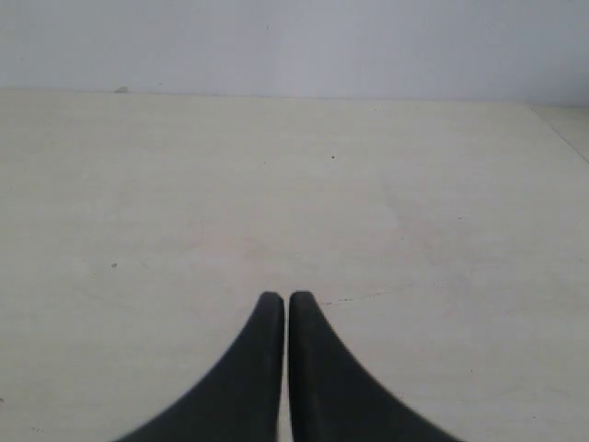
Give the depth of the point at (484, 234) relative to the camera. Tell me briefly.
Around 0.416 meters.
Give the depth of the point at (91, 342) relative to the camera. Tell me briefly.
Around 0.307 meters.
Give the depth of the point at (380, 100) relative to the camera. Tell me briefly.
Around 0.667 meters.
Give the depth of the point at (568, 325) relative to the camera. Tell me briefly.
Around 0.331 meters.
